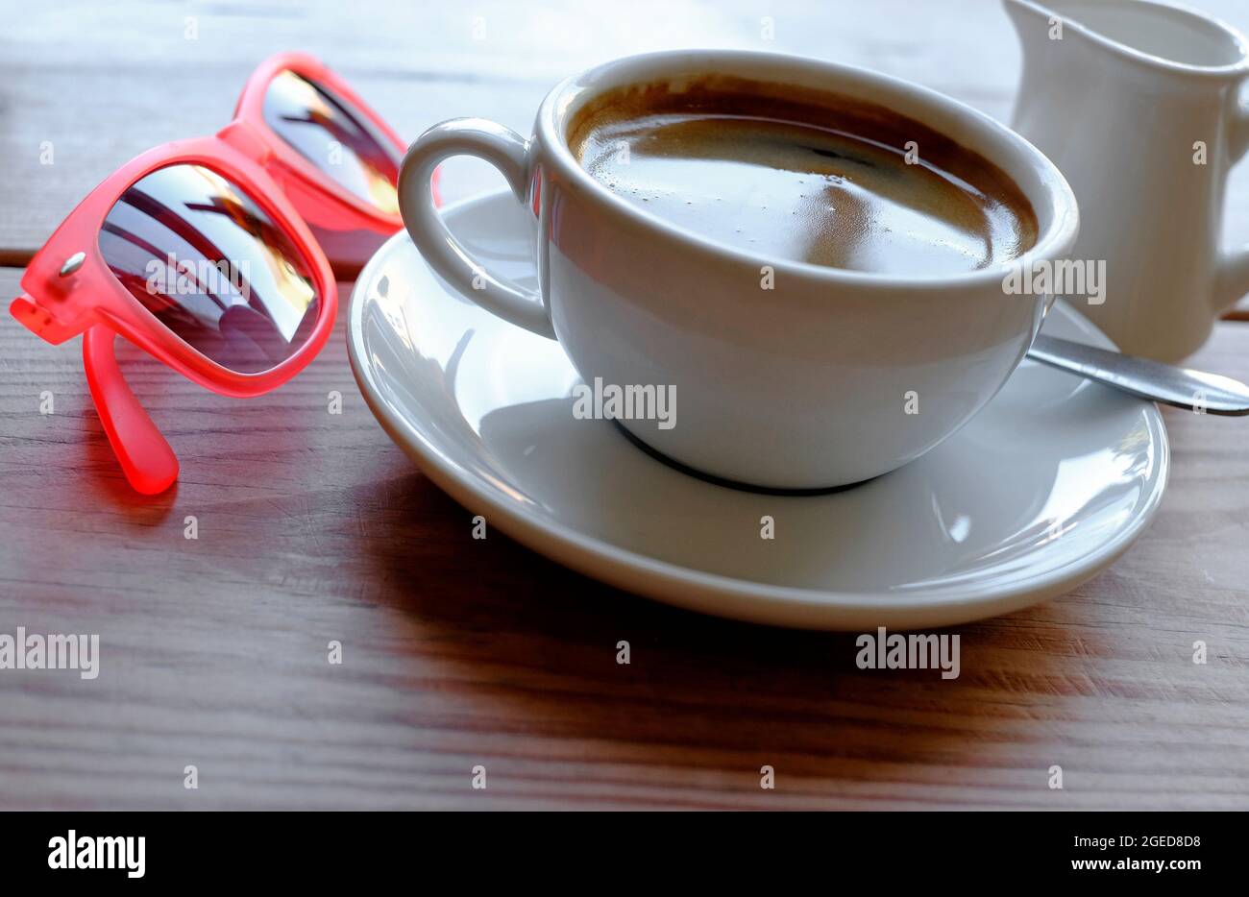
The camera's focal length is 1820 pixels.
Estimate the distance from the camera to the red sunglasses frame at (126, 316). About 35.3 cm
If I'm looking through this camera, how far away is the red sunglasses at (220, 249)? About 38.8 cm
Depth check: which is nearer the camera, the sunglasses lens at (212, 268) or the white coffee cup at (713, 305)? The white coffee cup
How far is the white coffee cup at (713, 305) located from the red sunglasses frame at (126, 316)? About 11.6 cm
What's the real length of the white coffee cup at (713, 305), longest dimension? About 12.0 cm
